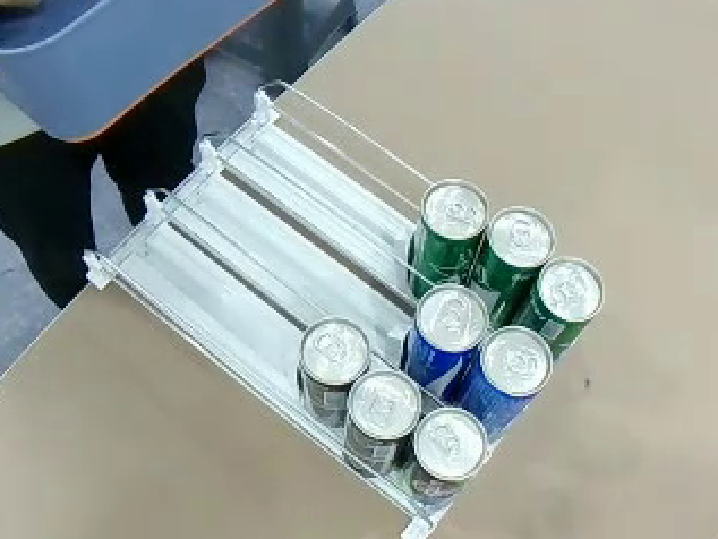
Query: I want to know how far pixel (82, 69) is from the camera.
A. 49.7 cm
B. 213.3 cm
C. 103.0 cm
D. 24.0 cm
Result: A
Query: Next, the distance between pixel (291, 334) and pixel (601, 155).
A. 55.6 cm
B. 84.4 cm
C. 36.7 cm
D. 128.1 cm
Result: C
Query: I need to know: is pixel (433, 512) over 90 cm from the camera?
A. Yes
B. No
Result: B
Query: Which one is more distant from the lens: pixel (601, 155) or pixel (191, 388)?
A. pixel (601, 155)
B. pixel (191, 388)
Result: A
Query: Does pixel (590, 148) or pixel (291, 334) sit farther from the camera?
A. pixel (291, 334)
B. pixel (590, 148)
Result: B
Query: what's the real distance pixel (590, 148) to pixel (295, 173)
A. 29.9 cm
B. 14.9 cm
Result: A
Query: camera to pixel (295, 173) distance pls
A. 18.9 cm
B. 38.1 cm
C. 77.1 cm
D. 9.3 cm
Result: C
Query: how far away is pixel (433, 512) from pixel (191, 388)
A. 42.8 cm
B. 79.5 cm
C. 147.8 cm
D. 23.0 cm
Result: D
